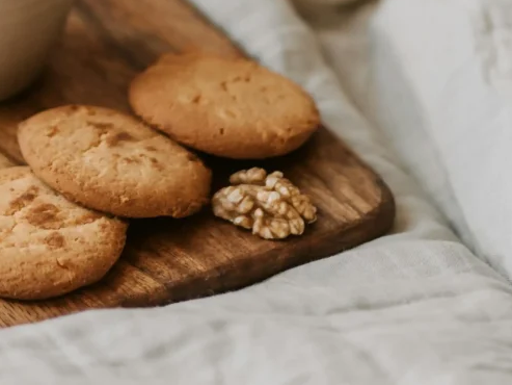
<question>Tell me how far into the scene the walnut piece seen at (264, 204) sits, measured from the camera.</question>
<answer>20.9 inches</answer>
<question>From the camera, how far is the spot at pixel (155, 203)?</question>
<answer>20.4 inches</answer>
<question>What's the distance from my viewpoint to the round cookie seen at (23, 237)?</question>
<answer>20.0 inches</answer>
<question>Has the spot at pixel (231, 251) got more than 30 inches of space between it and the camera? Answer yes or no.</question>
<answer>No</answer>
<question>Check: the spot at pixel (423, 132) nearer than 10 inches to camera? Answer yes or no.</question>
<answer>No</answer>
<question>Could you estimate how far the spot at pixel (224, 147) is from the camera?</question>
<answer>21.5 inches</answer>
